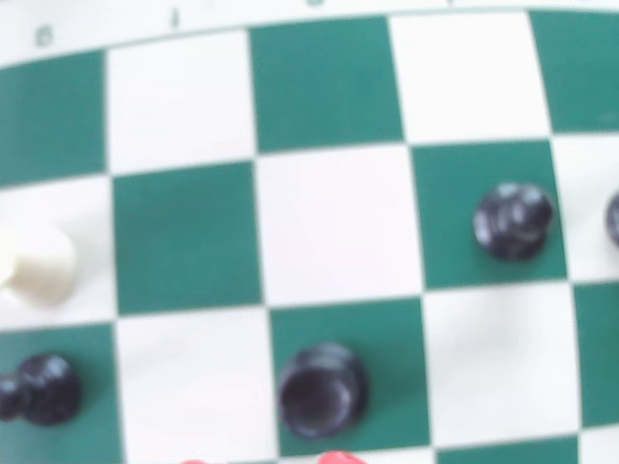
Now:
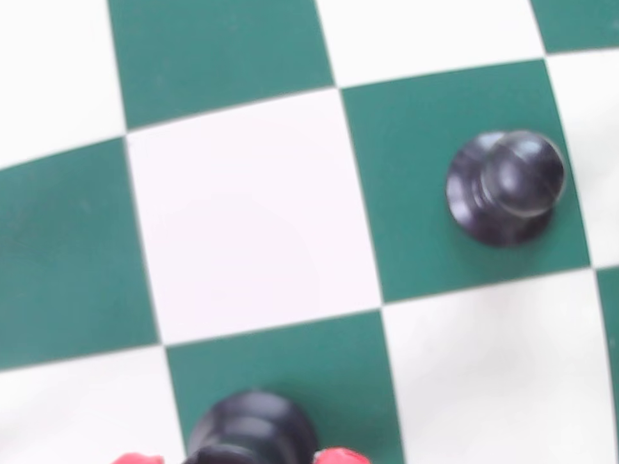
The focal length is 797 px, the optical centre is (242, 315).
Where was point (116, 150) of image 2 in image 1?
[247, 168]
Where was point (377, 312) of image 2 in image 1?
[418, 297]
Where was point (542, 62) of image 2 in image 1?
[548, 139]
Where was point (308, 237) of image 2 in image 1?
[377, 241]
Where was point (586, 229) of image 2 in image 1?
[566, 254]
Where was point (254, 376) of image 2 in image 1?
[330, 333]
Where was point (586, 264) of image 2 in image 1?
[565, 278]
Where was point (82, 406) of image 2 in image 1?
[200, 347]
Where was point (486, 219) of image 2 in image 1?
[499, 241]
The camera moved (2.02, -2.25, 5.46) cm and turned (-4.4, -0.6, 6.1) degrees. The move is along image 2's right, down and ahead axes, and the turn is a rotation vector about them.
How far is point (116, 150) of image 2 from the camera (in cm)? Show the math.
Match in image 1: (247, 168)
Lens distortion: too large to triangulate
Depth: about 13.5 cm
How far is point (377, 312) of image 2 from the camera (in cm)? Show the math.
Match in image 1: (418, 297)
Lens distortion: small
Without the rotation = (418, 297) rotated by (4.4, 0.6, -6.1) degrees = (422, 216)
Parallax in y = 216 - 312 = -96 px
Pixels from centre = 216 - 315 = -99 px
Depth = (focal length * move down - pixels from centre * move ahead) / parallax = (797 * (-2.25) - (-99) * 5.46) / (-96) = (-1793.25 - (-540.54)) / (-96) = -1252.71 / (-96) = 13.0 cm
